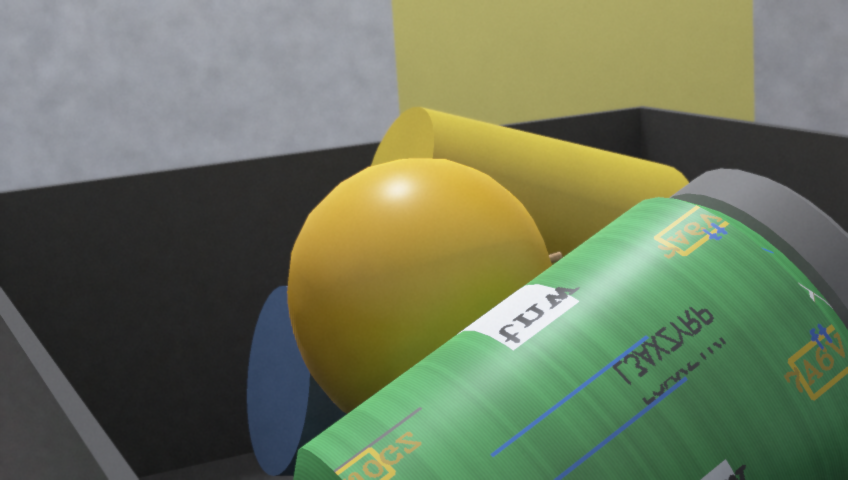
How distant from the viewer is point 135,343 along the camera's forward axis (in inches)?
20.19

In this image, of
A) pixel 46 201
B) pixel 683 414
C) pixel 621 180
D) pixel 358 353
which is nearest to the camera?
pixel 683 414

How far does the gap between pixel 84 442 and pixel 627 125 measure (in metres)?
0.401

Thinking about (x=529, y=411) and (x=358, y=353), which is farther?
(x=358, y=353)

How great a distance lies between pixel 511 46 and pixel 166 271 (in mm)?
1002

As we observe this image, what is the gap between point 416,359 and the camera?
13.80 inches

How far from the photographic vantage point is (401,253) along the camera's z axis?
0.350 metres

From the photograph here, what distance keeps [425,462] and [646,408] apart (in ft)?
0.151

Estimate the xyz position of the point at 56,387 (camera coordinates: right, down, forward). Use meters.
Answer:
(-0.069, 0.028, 0.256)

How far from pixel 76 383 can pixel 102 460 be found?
300 millimetres

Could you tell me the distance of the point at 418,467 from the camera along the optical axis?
27.0 cm

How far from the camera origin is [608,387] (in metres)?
0.275

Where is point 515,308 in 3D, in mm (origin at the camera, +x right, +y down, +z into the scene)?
(20, 15, 301)

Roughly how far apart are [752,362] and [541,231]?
0.547 feet

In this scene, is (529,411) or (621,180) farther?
(621,180)

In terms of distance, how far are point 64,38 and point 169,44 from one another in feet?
0.756

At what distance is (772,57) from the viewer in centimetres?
285.3

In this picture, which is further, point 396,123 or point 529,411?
point 396,123

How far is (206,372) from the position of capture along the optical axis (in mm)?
527

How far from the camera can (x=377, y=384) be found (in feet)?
1.170

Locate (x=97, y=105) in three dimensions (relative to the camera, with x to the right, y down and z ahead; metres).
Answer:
(-0.714, -0.294, 2.964)

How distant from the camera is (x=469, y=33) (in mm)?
1473

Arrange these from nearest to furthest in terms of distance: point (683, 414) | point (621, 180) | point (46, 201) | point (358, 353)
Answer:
point (683, 414)
point (358, 353)
point (621, 180)
point (46, 201)
